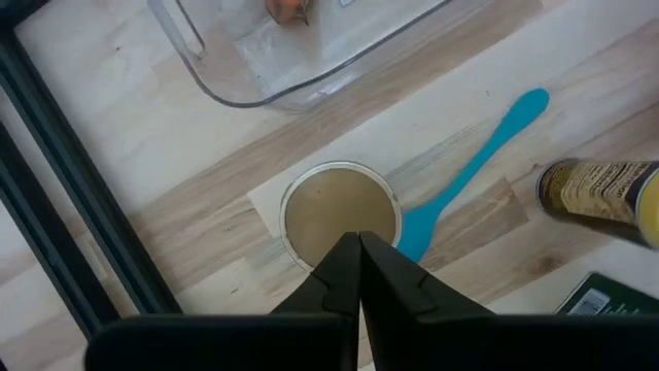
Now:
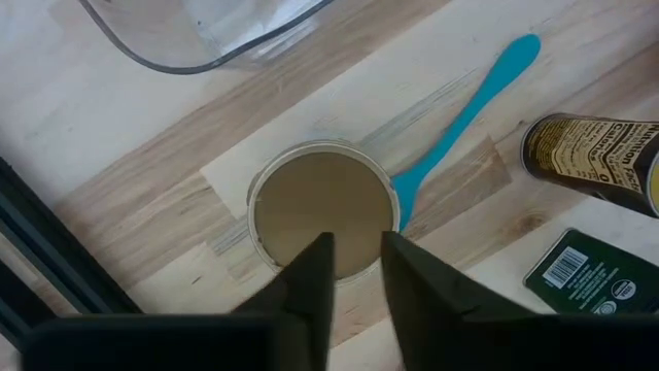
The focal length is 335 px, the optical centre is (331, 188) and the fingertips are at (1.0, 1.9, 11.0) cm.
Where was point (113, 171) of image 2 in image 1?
[178, 191]
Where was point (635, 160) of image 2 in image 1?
[626, 194]
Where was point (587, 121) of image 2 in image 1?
[592, 163]
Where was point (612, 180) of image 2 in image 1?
[612, 215]
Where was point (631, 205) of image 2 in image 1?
[632, 238]
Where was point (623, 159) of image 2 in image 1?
[616, 193]
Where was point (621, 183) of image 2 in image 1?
[620, 218]
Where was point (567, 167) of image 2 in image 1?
[575, 204]
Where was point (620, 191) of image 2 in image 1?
[620, 225]
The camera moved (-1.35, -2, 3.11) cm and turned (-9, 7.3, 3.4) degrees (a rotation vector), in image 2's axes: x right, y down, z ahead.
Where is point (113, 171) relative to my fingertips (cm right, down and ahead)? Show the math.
Match in image 1: (178, 191)
Lens distortion: small
Without the rotation = (178, 191) rotated by (9, -7.3, -3.4) degrees = (120, 148)
Disparity in y = 148 - 171 = -23 px
Pixels from centre = 148 - 188 = -40 px
Depth = (focal length × move down - pixels from centre × move ahead) / disparity = (335 × (-2) - (-40) × 3.11) / (-23) = (-670 - (-124.4)) / (-23) = -545.6 / (-23) = 23.7 cm
Right of the camera ≈ -15.6 cm
Down from the camera ≈ -1.2 cm
Offset = (right, down, depth) - fingertips = (-15.6, -1.2, 23.7) - (1.0, 1.9, 11.0) = (-16.6, -3.1, 12.7) cm
Between the fingers? no
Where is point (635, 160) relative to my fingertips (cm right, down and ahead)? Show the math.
Match in image 1: (626, 194)
Lens distortion: small
Without the rotation = (626, 194) rotated by (9, -7.3, -3.4) degrees = (559, 128)
Disparity in x = 559 - 635 = -76 px
Pixels from centre = 559 - 331 = 228 px
Depth = (focal length × move right - pixels from centre × move ahead) / disparity = (335 × (-1.35) - 228 × 3.11) / (-76) = (-452.25 - 709.08) / (-76) = -1161.33 / (-76) = 15.3 cm
Right of the camera ≈ 14.1 cm
Down from the camera ≈ -1.3 cm
Offset = (right, down, depth) - fingertips = (14.1, -1.3, 15.3) - (1.0, 1.9, 11.0) = (13.1, -3.2, 4.3) cm
Between the fingers? no
